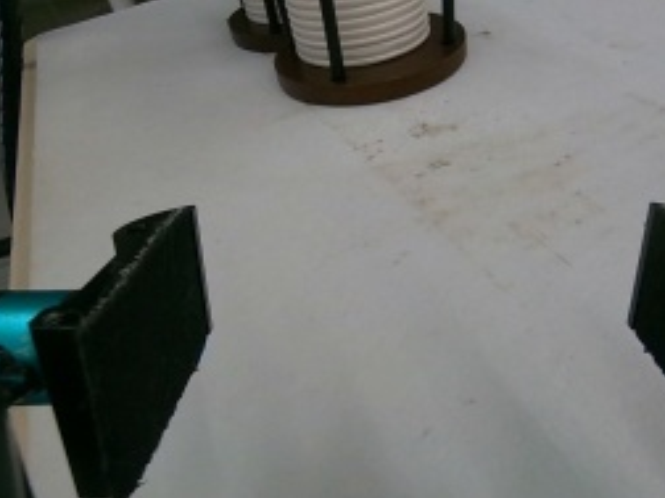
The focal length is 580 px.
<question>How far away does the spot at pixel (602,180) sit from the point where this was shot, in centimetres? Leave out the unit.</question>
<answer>20.3</answer>
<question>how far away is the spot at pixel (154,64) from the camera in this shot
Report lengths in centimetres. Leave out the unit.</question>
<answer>40.0</answer>
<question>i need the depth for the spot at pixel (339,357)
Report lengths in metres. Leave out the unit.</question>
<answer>0.162</answer>
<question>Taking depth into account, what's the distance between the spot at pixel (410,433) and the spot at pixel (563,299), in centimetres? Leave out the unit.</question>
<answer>6.2</answer>
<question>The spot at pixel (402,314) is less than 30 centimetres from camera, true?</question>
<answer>yes</answer>
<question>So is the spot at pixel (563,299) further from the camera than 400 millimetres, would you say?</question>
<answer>no</answer>
